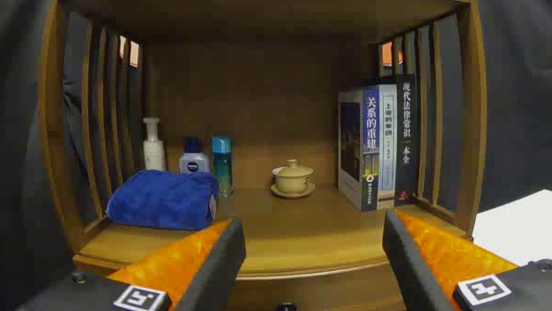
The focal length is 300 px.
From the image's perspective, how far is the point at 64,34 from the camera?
31.8 centimetres

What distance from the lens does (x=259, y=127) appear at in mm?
716

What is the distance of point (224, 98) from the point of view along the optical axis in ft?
2.294

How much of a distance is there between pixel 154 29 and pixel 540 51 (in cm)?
142.6

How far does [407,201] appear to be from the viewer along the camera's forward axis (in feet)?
1.813

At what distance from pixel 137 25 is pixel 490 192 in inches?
57.40

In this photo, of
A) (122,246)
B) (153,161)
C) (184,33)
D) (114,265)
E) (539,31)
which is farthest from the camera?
(539,31)

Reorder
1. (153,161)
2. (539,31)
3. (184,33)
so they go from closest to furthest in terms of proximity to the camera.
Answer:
(184,33), (153,161), (539,31)

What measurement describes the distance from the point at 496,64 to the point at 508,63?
0.065 m

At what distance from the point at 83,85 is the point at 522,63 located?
153.1 centimetres

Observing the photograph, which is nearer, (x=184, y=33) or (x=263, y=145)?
(x=184, y=33)

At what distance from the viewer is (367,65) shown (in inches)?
27.59

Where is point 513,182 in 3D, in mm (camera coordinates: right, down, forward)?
(1072, 210, 1089)

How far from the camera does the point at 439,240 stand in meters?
0.117

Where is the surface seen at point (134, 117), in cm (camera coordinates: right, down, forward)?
(-32.4, -8.5, 63.9)

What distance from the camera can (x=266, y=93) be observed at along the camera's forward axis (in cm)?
70.3

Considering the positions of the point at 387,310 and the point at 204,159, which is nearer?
the point at 387,310

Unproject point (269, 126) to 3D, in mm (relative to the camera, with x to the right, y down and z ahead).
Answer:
(-16, -77, 717)

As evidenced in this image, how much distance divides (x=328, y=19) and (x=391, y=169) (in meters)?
0.334

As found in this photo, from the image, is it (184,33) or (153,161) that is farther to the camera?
(153,161)

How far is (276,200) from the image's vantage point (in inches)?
25.49

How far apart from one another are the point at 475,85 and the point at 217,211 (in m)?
0.518

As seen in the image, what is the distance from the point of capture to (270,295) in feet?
1.253
